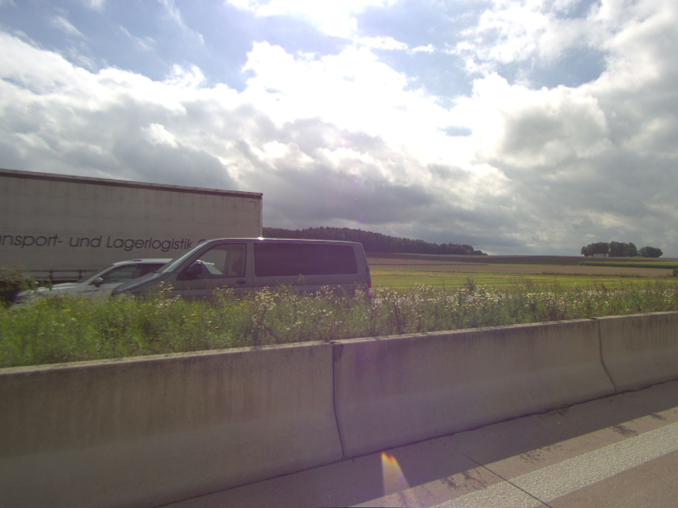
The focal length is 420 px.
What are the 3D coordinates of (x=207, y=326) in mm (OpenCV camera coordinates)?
(-1133, 606, 3693)

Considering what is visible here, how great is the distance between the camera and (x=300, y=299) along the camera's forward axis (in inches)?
195

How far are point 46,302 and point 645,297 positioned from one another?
7.65 meters

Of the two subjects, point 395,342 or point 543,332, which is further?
point 543,332

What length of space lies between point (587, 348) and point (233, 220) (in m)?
11.7

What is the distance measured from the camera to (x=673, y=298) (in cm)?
612

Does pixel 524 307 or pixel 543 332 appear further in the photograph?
pixel 524 307

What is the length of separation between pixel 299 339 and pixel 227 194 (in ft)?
38.3

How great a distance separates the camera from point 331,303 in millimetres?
4789

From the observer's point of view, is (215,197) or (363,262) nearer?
(363,262)

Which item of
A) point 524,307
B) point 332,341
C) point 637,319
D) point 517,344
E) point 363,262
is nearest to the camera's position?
point 332,341

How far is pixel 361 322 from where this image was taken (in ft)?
12.8

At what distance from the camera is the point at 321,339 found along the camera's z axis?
11.4 feet

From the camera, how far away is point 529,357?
13.8 ft

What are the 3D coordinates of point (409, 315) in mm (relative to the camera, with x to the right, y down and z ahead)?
(748, 622, 4361)

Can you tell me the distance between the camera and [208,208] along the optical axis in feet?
45.8

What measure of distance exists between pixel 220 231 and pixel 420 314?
10.7 m

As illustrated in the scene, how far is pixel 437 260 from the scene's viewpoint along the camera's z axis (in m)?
9.41

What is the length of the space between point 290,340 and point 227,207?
11552mm

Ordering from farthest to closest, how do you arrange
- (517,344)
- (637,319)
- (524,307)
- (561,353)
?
1. (637,319)
2. (524,307)
3. (561,353)
4. (517,344)

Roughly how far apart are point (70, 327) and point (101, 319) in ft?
0.85

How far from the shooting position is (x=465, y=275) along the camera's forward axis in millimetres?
6697

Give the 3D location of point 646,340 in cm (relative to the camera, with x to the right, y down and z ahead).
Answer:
(405, 109, 524)
